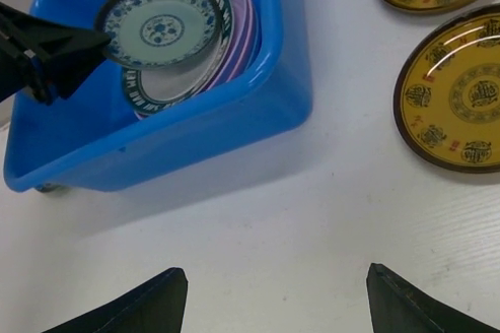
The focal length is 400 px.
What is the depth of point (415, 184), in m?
0.35
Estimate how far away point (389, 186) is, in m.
0.36
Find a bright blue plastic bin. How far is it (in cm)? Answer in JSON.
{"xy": [88, 160], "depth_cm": 40.0}
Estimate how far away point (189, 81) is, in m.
0.47
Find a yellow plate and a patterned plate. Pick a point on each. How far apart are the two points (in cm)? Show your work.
Yellow plate: pixel (496, 87), depth: about 33.0 cm
Patterned plate: pixel (162, 21), depth: about 45.4 cm
Difference across the image: about 33.8 cm
Depth difference = 45.4 - 33.0 = 12.4 cm
Distance = sqrt(difference across the image^2 + depth difference^2) = sqrt(33.8^2 + 12.4^2) = 36.0 cm
